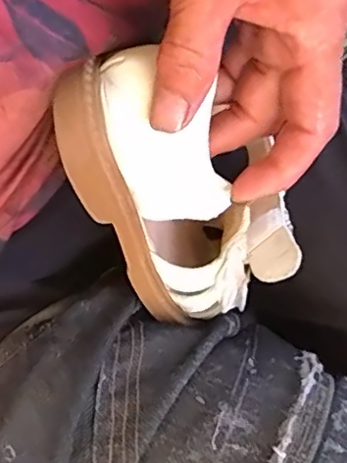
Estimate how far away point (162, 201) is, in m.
0.220
